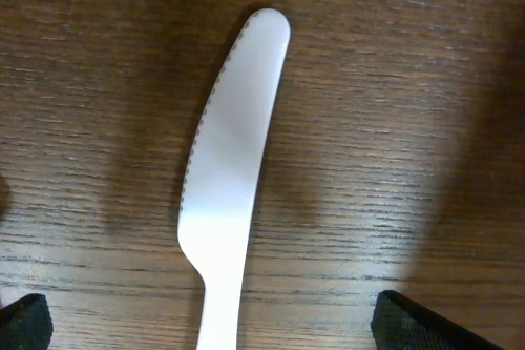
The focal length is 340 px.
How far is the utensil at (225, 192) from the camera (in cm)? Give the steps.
Real span ≈ 2.1 cm
Edges: (184, 185), (254, 197)
Apparent span = √((254 − 184)² + (197 − 185)²) = 71 px
Distance = focal length × real span / apparent span = 340 × 2.1 / 71 = 10.1 cm
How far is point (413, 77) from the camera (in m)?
0.091
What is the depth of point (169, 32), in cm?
8.6
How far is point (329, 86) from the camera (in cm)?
9.2
